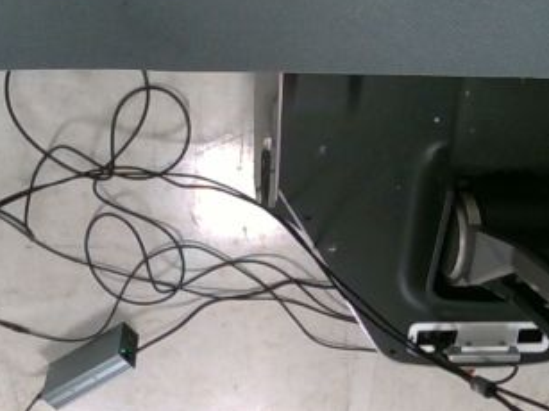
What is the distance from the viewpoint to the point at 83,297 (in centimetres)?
133.8

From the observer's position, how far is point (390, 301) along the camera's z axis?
98.3cm

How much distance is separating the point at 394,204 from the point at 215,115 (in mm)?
379

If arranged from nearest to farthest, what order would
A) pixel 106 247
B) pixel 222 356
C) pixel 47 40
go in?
pixel 47 40 < pixel 106 247 < pixel 222 356

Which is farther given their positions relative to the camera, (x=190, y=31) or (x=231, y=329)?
(x=231, y=329)

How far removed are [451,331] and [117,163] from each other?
0.61m

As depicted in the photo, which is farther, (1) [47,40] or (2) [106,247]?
(2) [106,247]

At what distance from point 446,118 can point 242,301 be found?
620 millimetres

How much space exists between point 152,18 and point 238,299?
1187mm

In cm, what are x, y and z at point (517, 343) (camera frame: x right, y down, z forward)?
(35.7, 20.5, 102.6)

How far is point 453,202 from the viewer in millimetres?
907

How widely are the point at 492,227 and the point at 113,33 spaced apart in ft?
2.37

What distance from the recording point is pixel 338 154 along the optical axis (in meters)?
0.90

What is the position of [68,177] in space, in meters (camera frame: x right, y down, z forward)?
(-0.356, -0.047, 1.200)

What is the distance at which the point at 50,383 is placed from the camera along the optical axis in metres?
1.34

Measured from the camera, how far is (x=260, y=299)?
1.37m

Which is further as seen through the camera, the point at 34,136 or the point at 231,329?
the point at 231,329

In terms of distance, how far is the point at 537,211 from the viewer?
0.88 m

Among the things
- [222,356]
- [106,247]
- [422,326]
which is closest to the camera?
[422,326]

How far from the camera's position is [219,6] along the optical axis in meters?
0.21

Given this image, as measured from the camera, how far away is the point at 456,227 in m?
0.90

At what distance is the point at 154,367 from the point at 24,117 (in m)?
0.60

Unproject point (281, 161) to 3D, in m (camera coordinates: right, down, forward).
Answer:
(0.008, -0.053, 0.904)
